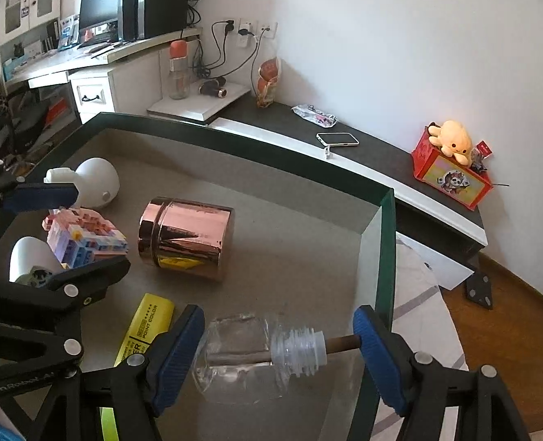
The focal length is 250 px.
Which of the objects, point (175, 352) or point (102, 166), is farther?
point (102, 166)

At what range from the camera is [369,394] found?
8.5 centimetres

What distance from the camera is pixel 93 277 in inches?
3.83

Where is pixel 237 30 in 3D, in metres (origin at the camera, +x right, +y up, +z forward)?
(-0.149, 0.835, 0.862)

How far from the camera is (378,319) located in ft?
0.301

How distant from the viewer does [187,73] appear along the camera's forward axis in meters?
0.866

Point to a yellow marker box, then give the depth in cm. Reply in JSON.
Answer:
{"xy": [145, 328], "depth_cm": 12.1}

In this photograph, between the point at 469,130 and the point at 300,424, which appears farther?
the point at 469,130

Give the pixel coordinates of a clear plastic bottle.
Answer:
(250,361)

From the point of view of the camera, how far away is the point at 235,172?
0.663ft

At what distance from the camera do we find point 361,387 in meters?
0.094

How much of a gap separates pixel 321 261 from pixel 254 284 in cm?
5.3

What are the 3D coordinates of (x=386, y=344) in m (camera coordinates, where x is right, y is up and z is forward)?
(0.040, -0.043, 0.074)

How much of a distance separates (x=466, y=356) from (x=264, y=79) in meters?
1.542

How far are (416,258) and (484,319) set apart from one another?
4.432 ft

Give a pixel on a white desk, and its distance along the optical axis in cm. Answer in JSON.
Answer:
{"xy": [90, 79], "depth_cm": 63.4}

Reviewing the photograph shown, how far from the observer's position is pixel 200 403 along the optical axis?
4.30 inches

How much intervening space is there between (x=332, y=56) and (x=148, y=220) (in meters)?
1.025

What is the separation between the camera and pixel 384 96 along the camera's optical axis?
0.876 meters

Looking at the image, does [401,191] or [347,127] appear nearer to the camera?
[401,191]

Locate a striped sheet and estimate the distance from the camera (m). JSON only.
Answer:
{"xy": [417, 292], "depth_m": 0.175}
